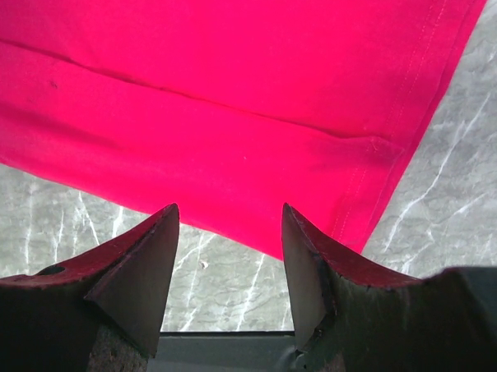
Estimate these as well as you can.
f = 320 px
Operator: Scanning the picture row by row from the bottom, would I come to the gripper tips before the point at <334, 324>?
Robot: no
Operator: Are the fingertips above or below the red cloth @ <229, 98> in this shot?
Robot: below
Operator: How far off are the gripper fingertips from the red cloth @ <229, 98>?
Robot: 10.6 cm
